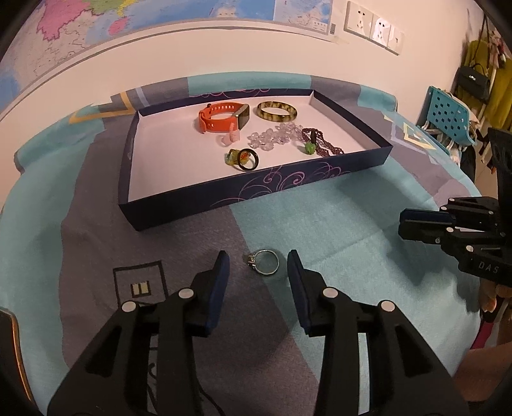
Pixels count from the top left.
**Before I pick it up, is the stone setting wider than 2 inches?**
no

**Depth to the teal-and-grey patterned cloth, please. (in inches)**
The camera is 6.3 inches from the teal-and-grey patterned cloth.

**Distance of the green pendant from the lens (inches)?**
Its depth is about 8.2 inches.

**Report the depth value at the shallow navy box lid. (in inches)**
The camera is 5.3 inches from the shallow navy box lid.

